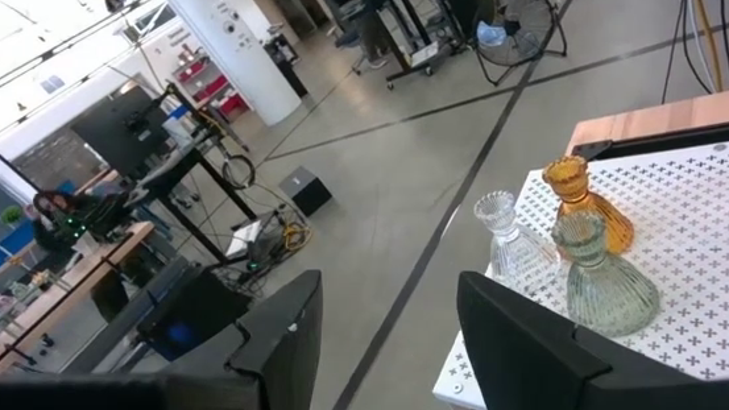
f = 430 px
Q1. If I'm looking through this camera, how far away is the point at (614, 153)? Reply in plain English.
A1. 0.69 metres, roughly.

Q2. Need the closer of the point at (53, 34) and the point at (628, 269) to the camera. Reply in plain English.
A2. The point at (628, 269) is nearer the lens.

Q3. Compare the depth of the point at (496, 253) and the point at (400, 63). Which is farther? Reply in plain English.
A3. The farther one is the point at (400, 63).

Q4. How far does the point at (686, 67) lie from the point of view of this shot? Reply in plain English.
A4. I'd say 2.17 metres.

Q5. From this vantage point, how far off is the point at (13, 321)? Reply in plain English.
A5. The camera is 2.27 metres from the point at (13, 321).

Q6. How far is the point at (686, 67) to the point at (400, 63)? Reply in plain English.
A6. About 2.97 metres apart.

